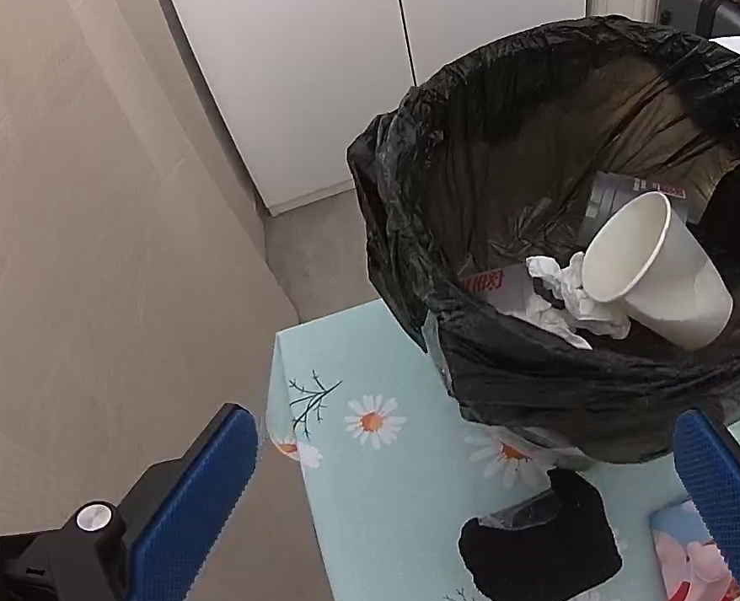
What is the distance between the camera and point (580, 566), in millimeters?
240 mm
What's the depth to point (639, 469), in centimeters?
29.5 cm
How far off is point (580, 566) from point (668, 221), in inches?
8.0 in
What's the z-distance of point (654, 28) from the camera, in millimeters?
255 mm
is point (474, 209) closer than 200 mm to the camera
no
